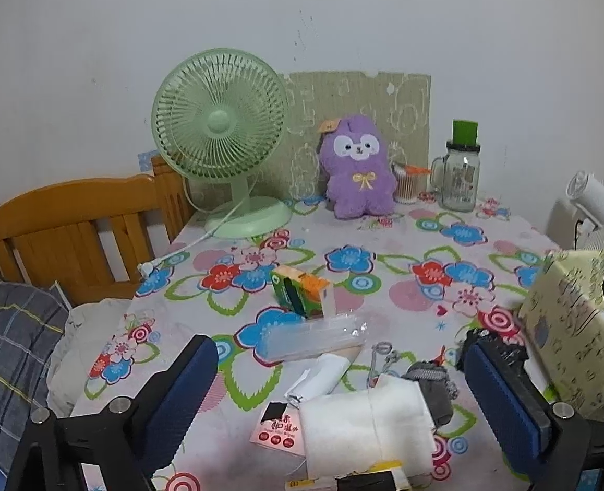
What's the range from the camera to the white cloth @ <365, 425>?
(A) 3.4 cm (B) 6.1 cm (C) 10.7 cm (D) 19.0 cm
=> D
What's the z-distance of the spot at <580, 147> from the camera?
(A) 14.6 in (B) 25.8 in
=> B
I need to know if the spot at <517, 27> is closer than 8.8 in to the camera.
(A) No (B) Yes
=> A
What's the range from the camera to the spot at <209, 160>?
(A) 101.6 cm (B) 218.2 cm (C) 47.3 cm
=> C
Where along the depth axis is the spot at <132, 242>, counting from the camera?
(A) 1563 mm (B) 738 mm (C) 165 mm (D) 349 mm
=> B
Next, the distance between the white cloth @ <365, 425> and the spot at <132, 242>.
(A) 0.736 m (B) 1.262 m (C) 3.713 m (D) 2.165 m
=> A
